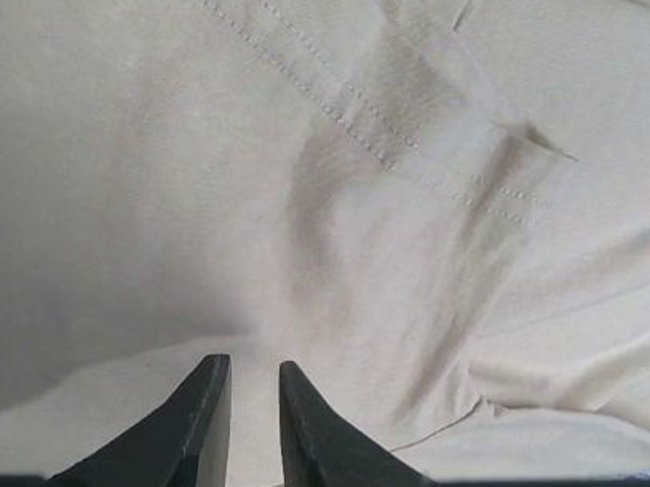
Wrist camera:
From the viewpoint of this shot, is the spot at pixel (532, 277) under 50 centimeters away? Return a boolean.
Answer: True
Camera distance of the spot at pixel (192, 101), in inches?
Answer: ~5.5 inches.
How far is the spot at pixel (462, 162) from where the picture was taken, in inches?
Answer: ~7.2 inches.
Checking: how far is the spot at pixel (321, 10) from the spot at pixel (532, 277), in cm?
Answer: ~12.7 centimeters.
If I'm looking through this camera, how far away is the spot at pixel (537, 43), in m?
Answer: ~0.186 meters.
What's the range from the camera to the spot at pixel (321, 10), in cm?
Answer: ~14.5 centimeters.
